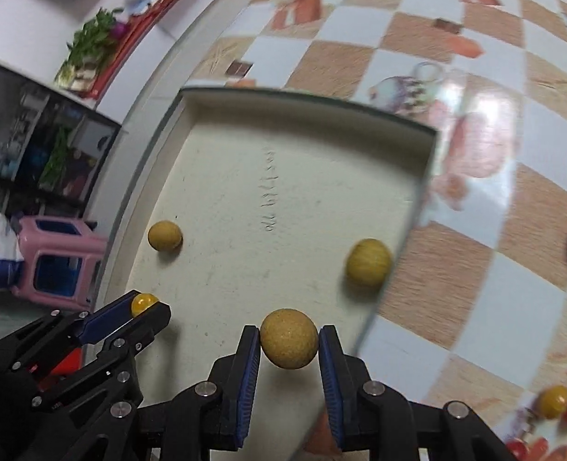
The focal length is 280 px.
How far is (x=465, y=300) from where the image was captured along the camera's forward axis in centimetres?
13.5

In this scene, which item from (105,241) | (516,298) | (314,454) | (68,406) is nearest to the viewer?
(68,406)

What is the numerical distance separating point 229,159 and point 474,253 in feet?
0.605

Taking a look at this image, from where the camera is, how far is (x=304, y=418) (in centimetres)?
15.1

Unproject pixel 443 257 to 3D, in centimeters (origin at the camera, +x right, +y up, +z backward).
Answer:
(9.3, -1.4, -14.6)

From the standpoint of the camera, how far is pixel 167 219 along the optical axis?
0.228m

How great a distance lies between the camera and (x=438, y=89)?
0.168 metres

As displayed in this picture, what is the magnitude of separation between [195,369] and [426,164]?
21.4cm

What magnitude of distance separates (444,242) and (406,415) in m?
0.118

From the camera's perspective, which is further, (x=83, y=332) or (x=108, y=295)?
(x=108, y=295)

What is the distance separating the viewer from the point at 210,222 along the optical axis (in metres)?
0.208

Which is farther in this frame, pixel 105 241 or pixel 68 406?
pixel 105 241

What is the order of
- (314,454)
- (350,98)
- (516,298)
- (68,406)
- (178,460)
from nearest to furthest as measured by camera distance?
(178,460)
(68,406)
(516,298)
(314,454)
(350,98)

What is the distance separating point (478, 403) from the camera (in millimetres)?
114

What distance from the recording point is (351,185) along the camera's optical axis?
0.569ft

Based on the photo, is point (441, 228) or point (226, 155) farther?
point (226, 155)

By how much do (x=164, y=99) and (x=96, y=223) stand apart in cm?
71.0

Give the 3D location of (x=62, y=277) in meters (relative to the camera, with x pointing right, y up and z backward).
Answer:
(-1.025, -0.180, -1.008)

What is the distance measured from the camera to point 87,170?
119.0cm

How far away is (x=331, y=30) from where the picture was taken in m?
0.218

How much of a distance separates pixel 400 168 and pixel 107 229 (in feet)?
4.483

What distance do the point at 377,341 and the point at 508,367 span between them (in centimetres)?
8.7

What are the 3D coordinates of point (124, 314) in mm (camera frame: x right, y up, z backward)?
(-111, -55, -169)
